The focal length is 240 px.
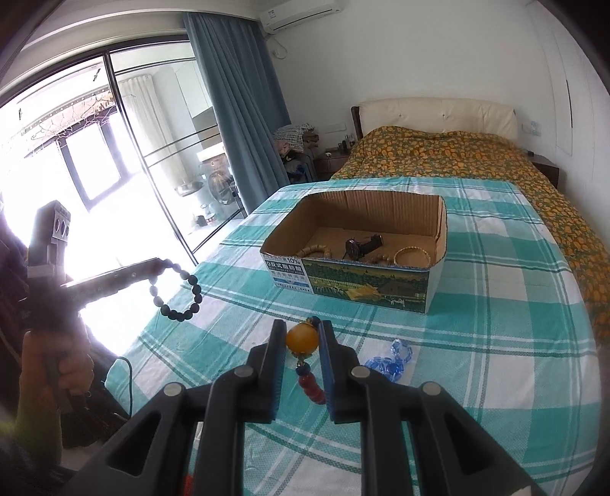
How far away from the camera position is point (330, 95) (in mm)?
2051

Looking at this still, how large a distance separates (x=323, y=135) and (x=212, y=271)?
2.45 meters

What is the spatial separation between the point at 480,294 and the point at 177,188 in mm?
3309

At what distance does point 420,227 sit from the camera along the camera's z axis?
0.42 metres

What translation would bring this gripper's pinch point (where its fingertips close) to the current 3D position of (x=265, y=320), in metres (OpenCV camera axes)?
(-0.059, 0.057, 0.249)

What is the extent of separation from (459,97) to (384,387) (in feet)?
8.55

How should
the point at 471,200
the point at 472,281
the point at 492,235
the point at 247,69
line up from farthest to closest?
the point at 247,69
the point at 471,200
the point at 492,235
the point at 472,281

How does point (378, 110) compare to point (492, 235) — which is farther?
point (378, 110)

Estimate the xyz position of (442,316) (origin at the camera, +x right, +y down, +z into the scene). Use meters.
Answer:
(0.200, 0.074, 0.282)

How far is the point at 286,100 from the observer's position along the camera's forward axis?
90.18 inches

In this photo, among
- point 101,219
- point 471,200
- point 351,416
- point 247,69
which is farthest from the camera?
point 101,219

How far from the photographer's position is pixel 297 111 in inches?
92.59

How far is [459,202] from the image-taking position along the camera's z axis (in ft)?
1.59

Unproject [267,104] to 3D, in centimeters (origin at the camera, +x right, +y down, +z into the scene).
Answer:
(-36.6, -175.4, 213.6)

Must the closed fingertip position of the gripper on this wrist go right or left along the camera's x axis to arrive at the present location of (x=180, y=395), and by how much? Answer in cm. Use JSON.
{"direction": "left", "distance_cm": 3.9}

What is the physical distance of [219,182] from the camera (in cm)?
246.4

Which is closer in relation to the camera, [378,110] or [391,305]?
[391,305]

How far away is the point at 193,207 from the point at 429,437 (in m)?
3.39

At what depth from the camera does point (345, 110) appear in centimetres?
210.6

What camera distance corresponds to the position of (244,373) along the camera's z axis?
7.3cm

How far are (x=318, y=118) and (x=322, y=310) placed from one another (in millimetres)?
2610

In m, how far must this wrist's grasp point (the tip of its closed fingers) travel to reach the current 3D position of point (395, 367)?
0.19

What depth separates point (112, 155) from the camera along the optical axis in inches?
76.05

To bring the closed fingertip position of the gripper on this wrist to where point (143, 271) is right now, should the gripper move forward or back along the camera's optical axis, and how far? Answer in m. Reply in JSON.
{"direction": "forward", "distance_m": 0.067}

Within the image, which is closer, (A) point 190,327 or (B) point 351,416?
(B) point 351,416

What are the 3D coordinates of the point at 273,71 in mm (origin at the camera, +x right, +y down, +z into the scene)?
(-319, -2232, 2029)

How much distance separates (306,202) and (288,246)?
0.366ft
